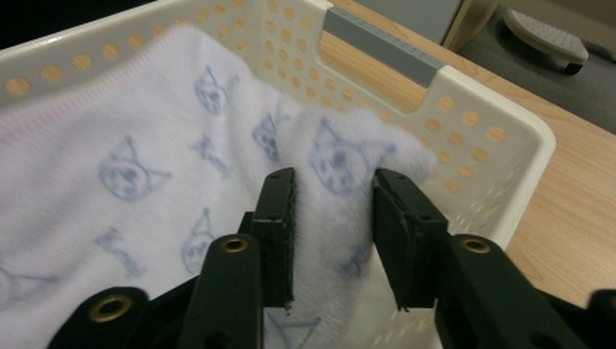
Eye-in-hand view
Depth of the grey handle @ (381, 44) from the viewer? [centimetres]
18.2cm
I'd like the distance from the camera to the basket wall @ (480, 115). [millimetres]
164mm
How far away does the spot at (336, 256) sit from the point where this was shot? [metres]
0.096m
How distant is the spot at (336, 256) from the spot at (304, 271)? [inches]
0.4in
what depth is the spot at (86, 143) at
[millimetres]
155mm
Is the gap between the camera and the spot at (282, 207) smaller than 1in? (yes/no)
no
